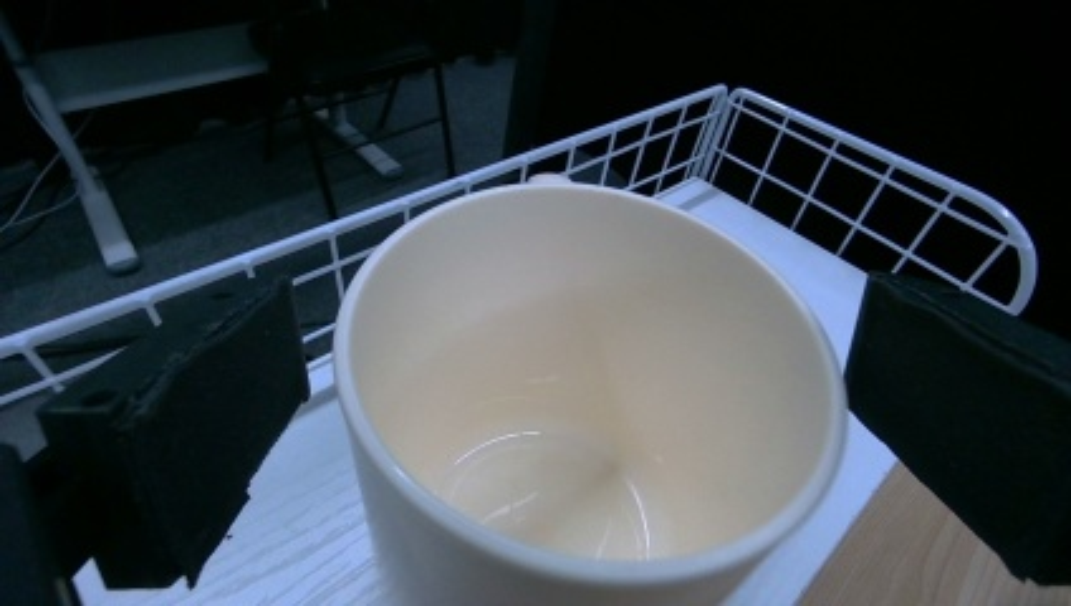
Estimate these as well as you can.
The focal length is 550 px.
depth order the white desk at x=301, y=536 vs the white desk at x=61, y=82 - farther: white desk at x=61, y=82
